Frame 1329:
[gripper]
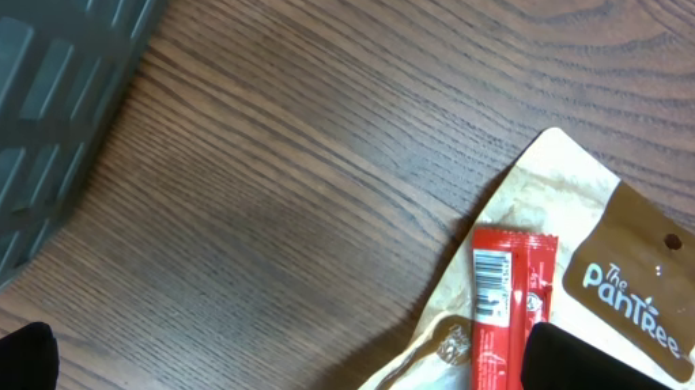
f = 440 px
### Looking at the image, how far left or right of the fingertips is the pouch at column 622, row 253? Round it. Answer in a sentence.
Measured left/right from the fingertips, the pouch at column 622, row 253 sits 0.16 m to the right.

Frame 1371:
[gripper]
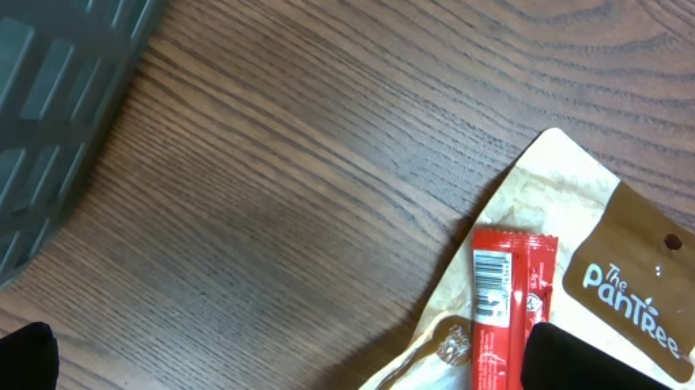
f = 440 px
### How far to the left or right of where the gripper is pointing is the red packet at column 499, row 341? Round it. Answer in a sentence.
Lining my fingers up with the red packet at column 499, row 341 takes a sideways move of 0.10 m to the right.

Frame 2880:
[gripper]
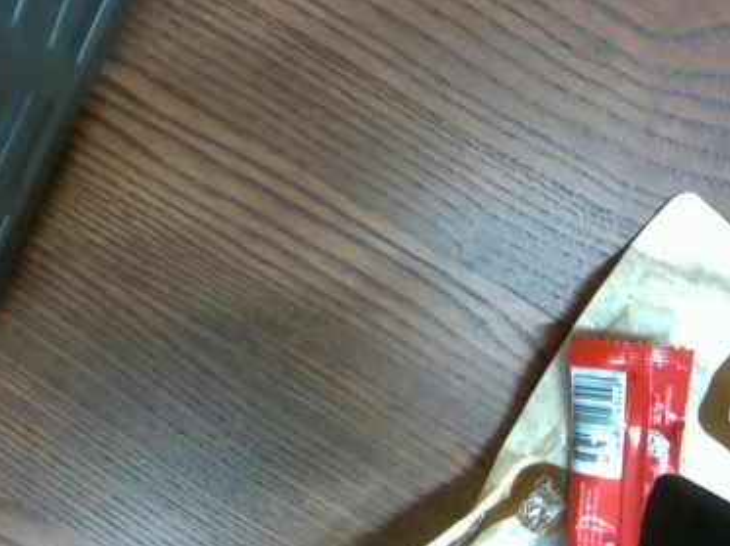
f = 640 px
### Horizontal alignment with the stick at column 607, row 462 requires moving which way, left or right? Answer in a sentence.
The stick at column 607, row 462 lies to the gripper's right.

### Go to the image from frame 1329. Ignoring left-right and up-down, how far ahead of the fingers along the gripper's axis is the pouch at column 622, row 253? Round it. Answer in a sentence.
Counting only the direction the gripper points, the pouch at column 622, row 253 is ahead of the jaw tips by 0.10 m.

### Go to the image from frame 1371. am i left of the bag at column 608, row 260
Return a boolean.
True

